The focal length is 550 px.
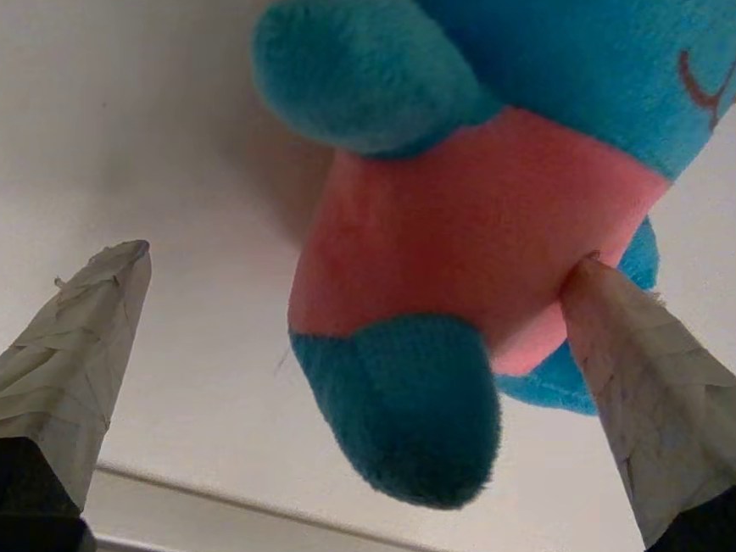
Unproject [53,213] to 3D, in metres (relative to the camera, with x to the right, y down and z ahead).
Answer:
(-0.088, -0.018, 0.145)

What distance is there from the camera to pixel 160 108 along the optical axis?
14.9 cm

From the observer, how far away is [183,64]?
14.9cm

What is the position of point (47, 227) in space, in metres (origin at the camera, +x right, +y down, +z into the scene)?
(-0.090, -0.014, 0.145)

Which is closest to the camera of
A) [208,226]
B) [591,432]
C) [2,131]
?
[2,131]

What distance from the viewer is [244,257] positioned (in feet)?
0.557

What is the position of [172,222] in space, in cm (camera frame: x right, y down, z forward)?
(-5.8, -1.6, 15.9)

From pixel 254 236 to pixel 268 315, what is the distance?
0.027 metres

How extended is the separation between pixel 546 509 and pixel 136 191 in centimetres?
22.3

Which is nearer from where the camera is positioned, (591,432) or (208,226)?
(208,226)

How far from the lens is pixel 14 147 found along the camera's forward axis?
0.137m

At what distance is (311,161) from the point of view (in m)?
0.170

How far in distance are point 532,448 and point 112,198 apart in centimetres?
19.5

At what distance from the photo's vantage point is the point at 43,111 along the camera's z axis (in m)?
0.137

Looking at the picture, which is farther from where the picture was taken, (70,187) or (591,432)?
(591,432)

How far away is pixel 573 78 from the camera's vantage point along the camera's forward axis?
0.118 meters

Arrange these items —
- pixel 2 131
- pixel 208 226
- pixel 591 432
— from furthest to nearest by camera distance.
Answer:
pixel 591 432 → pixel 208 226 → pixel 2 131

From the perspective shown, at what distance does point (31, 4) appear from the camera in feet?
0.424

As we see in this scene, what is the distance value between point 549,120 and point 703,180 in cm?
16.4

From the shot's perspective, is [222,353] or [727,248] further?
[727,248]

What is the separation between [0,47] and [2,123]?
0.019 metres

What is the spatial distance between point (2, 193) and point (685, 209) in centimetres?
25.7

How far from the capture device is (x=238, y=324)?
0.571ft
